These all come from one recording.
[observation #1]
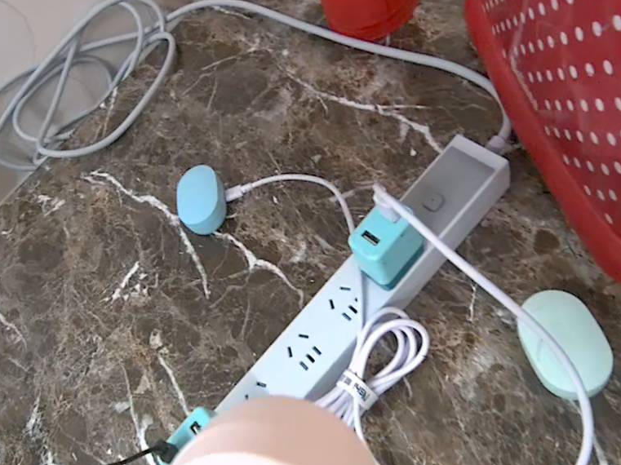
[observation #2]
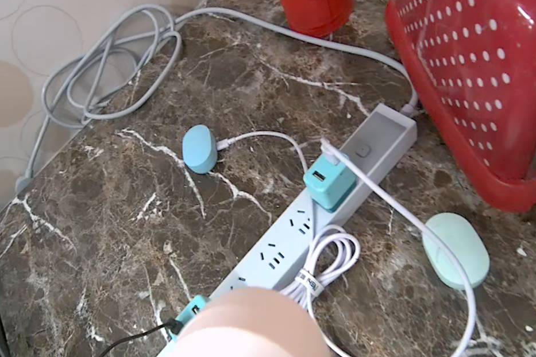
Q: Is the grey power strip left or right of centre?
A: Right
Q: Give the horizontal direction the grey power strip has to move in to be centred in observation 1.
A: Left
